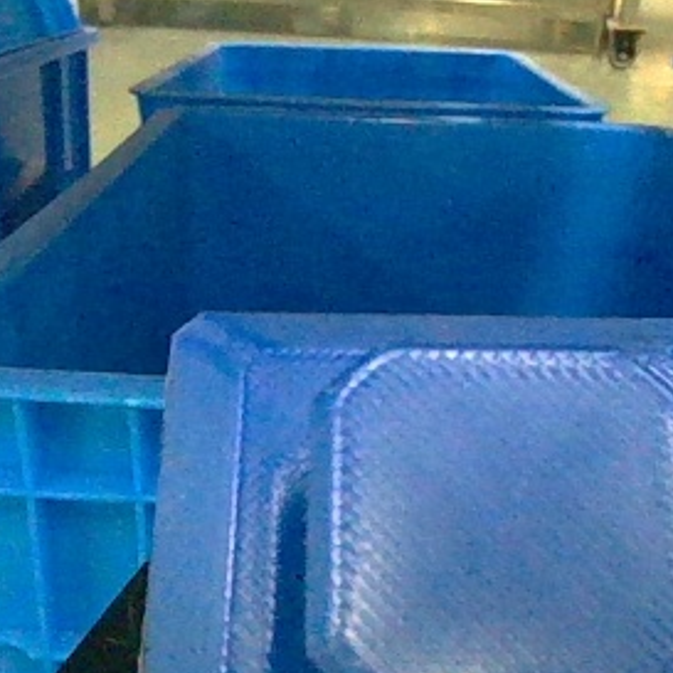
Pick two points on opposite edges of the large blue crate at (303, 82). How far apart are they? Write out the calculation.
True span: about 34.1 cm
Opposite edges: (144, 82), (560, 82)
Apparent span = 560 - 144 = 416 px
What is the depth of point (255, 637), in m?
0.064
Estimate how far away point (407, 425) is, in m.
0.064
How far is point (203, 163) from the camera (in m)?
0.623
